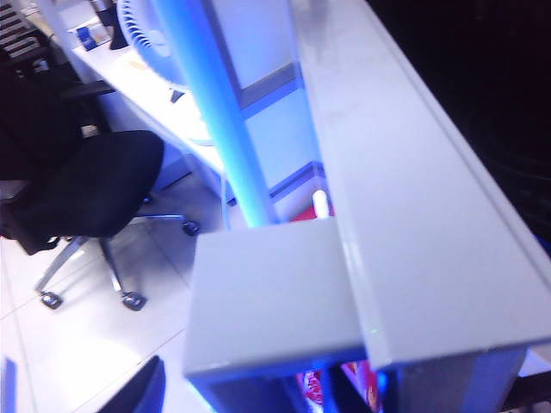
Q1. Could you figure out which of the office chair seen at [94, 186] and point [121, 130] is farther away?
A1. point [121, 130]

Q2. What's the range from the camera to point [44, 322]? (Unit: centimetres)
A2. 136.3

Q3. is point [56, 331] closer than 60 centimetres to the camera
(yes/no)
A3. No.

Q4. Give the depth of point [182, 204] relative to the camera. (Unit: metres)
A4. 1.622

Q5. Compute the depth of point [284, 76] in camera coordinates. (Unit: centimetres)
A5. 50.7

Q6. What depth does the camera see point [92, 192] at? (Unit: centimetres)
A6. 112.5

